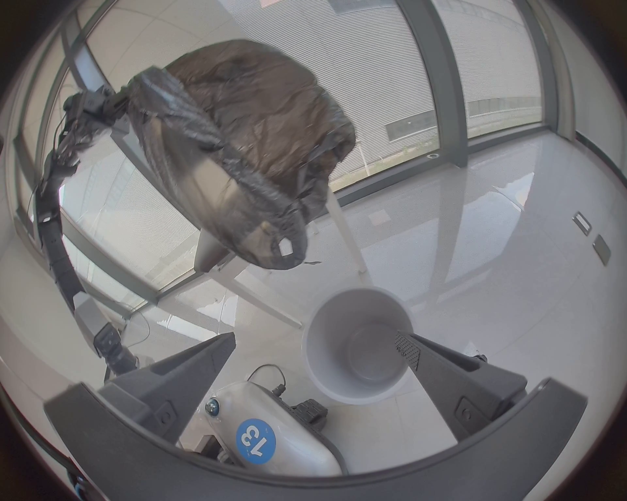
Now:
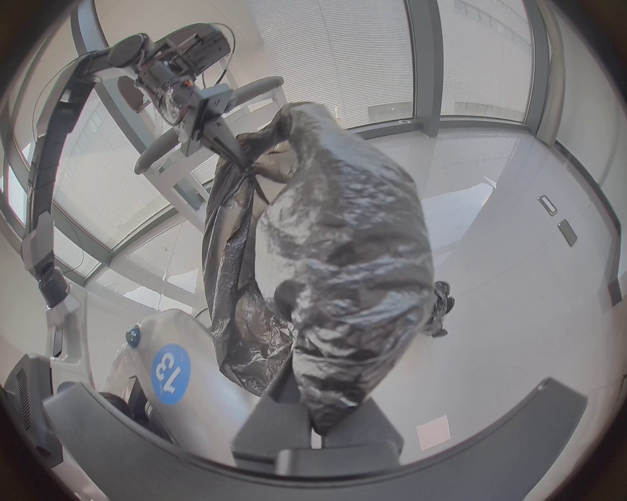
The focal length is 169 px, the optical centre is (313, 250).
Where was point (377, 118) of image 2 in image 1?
[406, 156]
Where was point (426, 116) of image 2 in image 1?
[454, 144]
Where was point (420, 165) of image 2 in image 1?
[456, 206]
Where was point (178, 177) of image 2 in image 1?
[238, 273]
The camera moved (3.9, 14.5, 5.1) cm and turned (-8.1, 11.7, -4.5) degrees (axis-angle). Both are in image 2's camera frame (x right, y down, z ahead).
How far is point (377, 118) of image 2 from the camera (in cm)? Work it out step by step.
Same point in image 1: (406, 156)
Lens distortion: too large to triangulate
Depth ≈ 80.0 cm
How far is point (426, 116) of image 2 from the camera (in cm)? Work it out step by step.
Same point in image 1: (454, 144)
Lens distortion: too large to triangulate
Depth ≈ 68.2 cm
